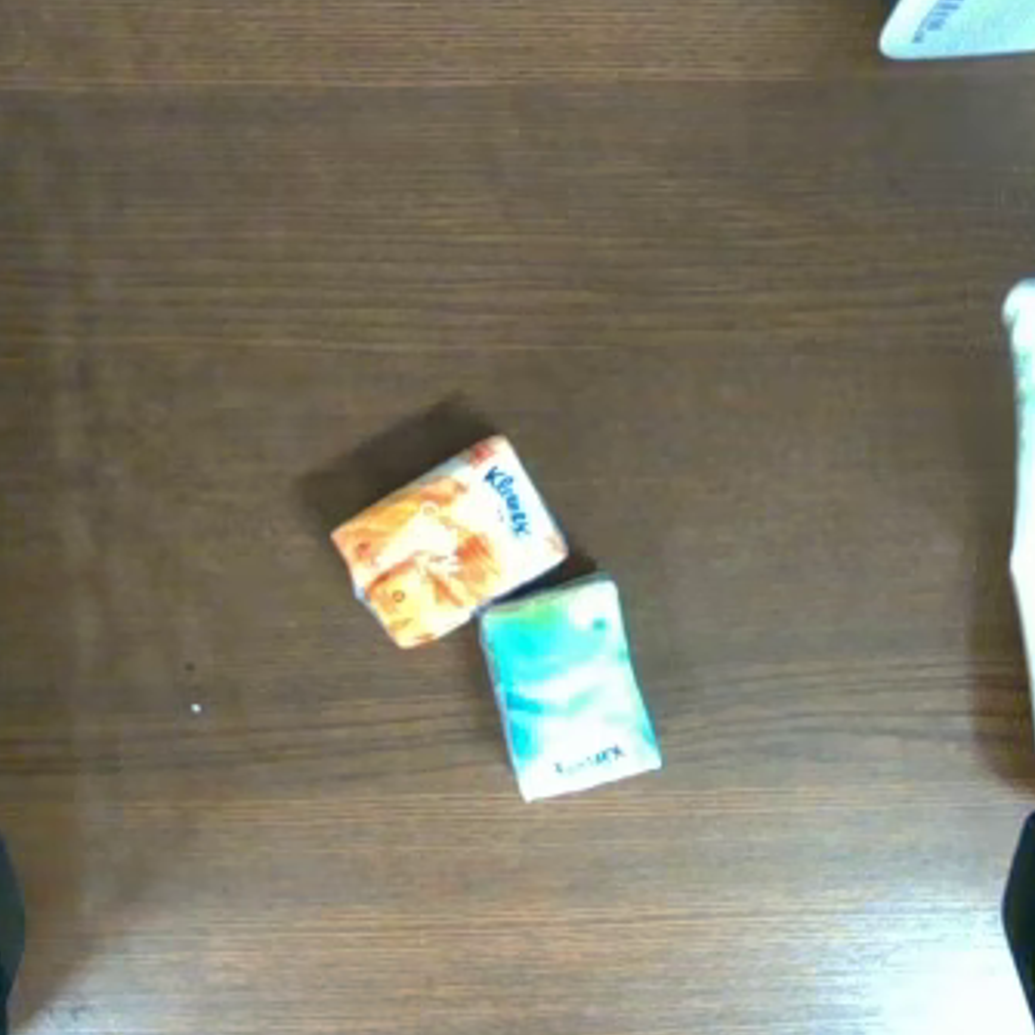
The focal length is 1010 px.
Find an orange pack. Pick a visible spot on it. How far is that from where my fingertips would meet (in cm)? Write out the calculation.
Where the fingertips would meet: at (512, 876), depth ≈ 9.5 cm
Orange pack: at (452, 539), depth ≈ 37.3 cm
Ahead = object depth − fingertip depth = 37.3 − 9.5 = 27.8 cm
Right of the fingertips ≈ -2.5 cm
Down from the fingertips ≈ -2.7 cm
Total distance = √(ahead² + right² + down²) = √(27.8² + (-2.5)² + (-2.7)²) = 28.0 cm
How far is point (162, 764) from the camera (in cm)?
39.5
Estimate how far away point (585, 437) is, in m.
0.398
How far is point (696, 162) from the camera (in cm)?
39.7
